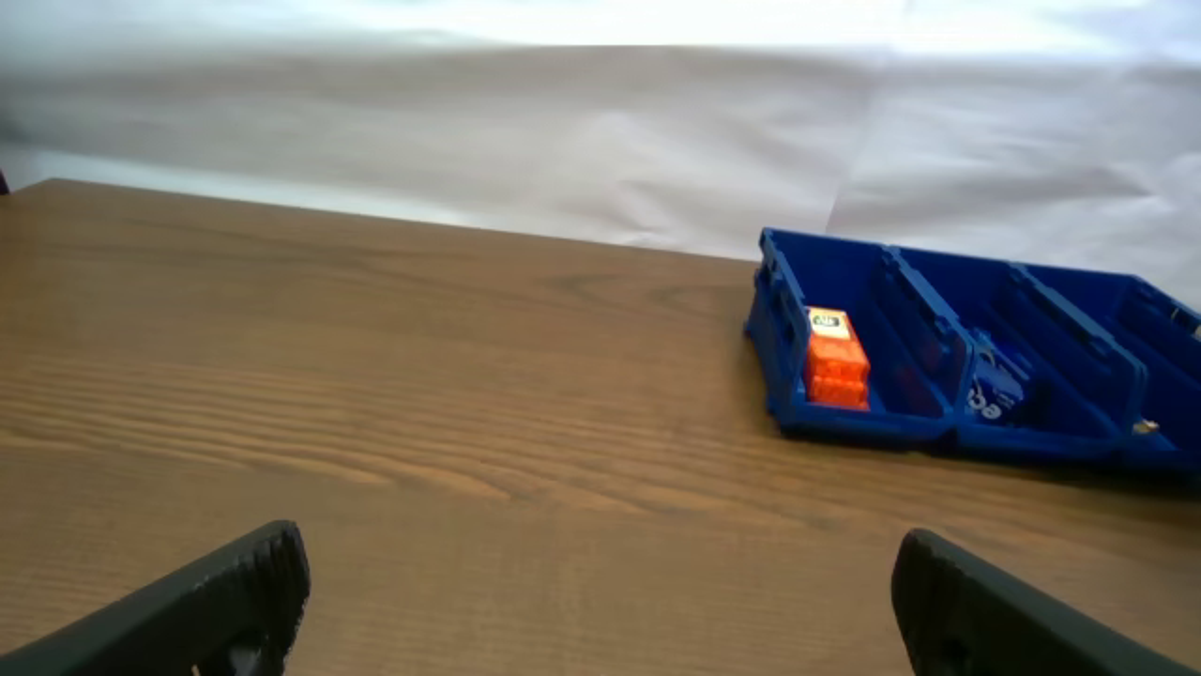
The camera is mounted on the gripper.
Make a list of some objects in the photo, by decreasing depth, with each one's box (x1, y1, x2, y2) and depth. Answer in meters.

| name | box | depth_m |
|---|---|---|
| blue plastic bin | [1028, 265, 1201, 473] | 0.437 |
| blue plastic bin | [745, 229, 972, 443] | 0.398 |
| orange box | [803, 306, 871, 409] | 0.394 |
| blue plastic bin | [901, 248, 1147, 464] | 0.379 |

